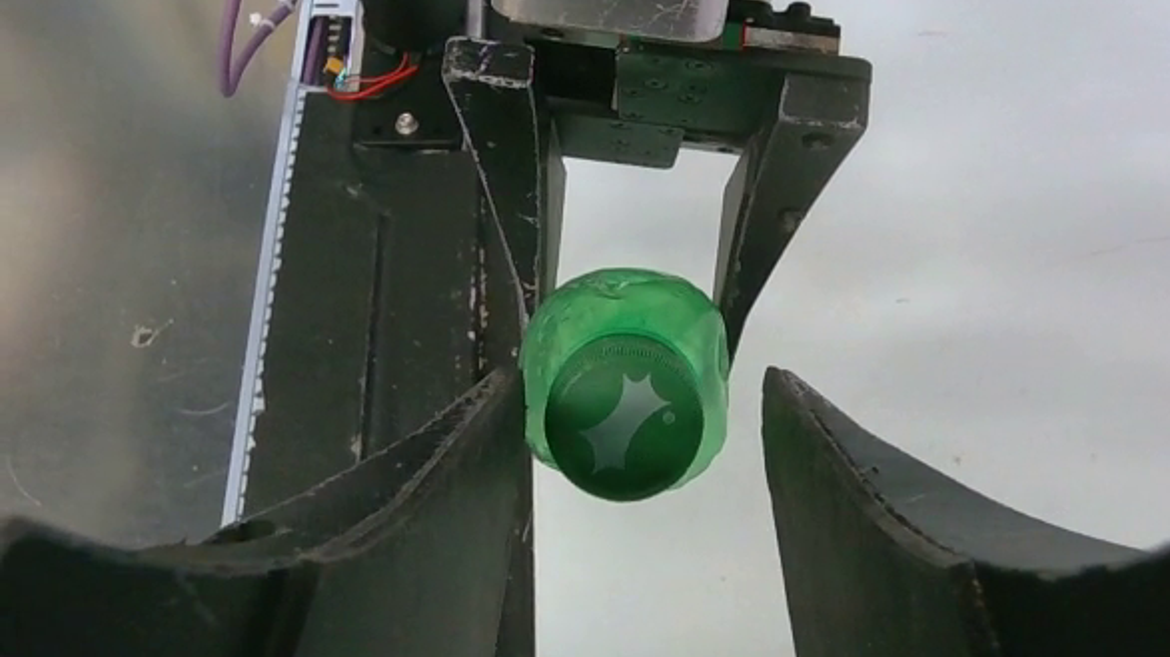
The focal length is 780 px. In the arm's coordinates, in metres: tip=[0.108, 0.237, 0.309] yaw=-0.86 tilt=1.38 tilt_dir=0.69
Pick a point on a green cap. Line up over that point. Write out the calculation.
Green cap: at (633, 422)
Where the gripper would land: (641, 384)
Error right in the picture ≈ -0.002 m
Error up in the picture ≈ -0.008 m
Picture right, in the arm's axes = (cos(yaw), sin(yaw)) = (cos(-0.86), sin(-0.86)) = (0.652, -0.758)
Picture up, in the arm's axes = (-sin(yaw), cos(yaw)) = (0.758, 0.652)
Move = error right · picture right + error up · picture up = -0.002 · (0.652, -0.758) + (-0.008) · (0.758, 0.652) = (-0.007, -0.004) m
Target = tip + move = (0.108, 0.237) + (-0.007, -0.004) = (0.101, 0.233) m
Length of the move = √((-0.007)² + (-0.004)²) = 0.008 m
Lined up before moving (within 0.02 m)? 0.008 < 0.02, so yes
